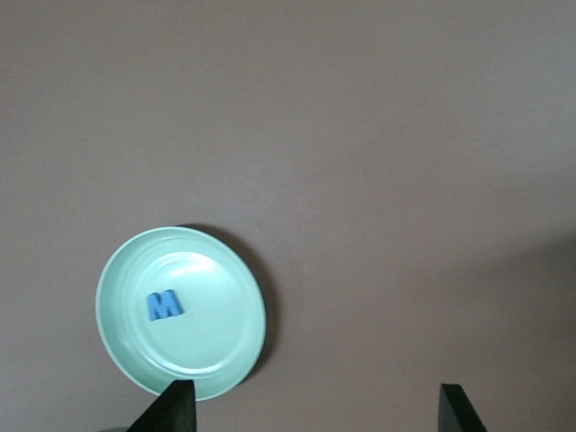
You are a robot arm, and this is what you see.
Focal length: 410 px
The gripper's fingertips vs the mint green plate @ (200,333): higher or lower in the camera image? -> lower
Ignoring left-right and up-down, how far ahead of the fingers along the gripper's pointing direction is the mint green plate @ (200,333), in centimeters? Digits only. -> 30.7
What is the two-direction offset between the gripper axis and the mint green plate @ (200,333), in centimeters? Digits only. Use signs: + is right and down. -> [-15.7, 6.4]
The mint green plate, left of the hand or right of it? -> left
